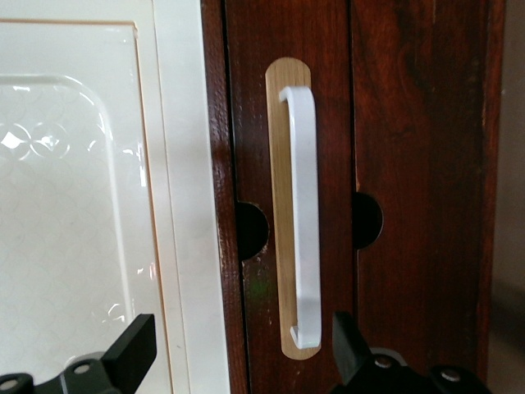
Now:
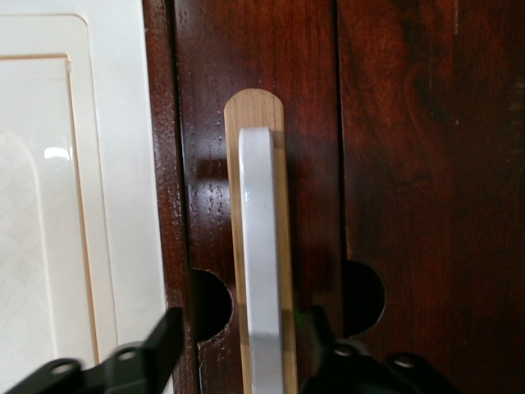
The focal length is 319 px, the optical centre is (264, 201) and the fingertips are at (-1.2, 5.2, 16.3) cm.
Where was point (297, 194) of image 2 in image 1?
[319, 142]
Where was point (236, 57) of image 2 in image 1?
[274, 31]
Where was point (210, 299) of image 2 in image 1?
[252, 225]
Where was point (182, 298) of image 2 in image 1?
[230, 225]
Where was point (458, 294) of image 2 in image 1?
[433, 216]
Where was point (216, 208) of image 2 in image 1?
[257, 153]
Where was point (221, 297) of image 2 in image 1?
[261, 223]
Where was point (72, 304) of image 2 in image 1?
[138, 233]
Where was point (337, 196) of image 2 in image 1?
[349, 143]
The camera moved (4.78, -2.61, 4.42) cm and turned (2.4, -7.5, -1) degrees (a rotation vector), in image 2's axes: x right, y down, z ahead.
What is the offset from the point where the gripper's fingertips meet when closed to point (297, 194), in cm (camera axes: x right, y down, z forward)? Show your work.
Match in image 1: (319, 142)
Lens distortion: small
With the camera's turn undone = (319, 142) rotated by (-2.4, 7.5, 1) degrees = (364, 155)
Parallax in x = 364 - 297 = 67 px
Pixels from centre = 364 - 264 = 100 px
Depth = (focal length * move right - pixels from centre * move ahead) / parallax = (319 * 4.78 - 100 * 4.42) / 67 = (1524.82 - 442) / 67 = 1082.82 / 67 = 16.2 cm
Right of the camera = (x - centre x) * depth / focal length = (297 - 264) * 16.2 / 319 = 1.7 cm
Down from the camera = (y - centre y) * depth / focal length = (194 - 201) * 16.2 / 319 = -0.4 cm
Offset = (right, down, depth) - fingertips = (1.7, -0.4, 16.2) - (-1.2, 5.2, 16.3) = (2.9, -5.6, -0.1) cm
Between the fingers? no
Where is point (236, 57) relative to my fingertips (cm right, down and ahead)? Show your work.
Match in image 1: (274, 31)
Lens distortion: small
With the camera's turn undone = (274, 31) rotated by (-2.4, 7.5, 1) degrees = (318, 46)
Parallax in x = 318 - 236 = 82 px
Pixels from centre = 318 - 264 = 54 px
Depth = (focal length * move right - pixels from centre * move ahead) / parallax = (319 * 4.78 - 54 * 4.42) / 82 = (1524.82 - 238.68) / 82 = 1286.14 / 82 = 15.7 cm
Right of the camera = (x - centre x) * depth / focal length = (236 - 264) * 15.7 / 319 = -1.4 cm
Down from the camera = (y - centre y) * depth / focal length = (57 - 201) * 15.7 / 319 = -7.1 cm
Offset = (right, down, depth) - fingertips = (-1.4, -7.1, 15.7) - (-1.2, 5.2, 16.3) = (-0.2, -12.3, -0.6) cm
Between the fingers? no
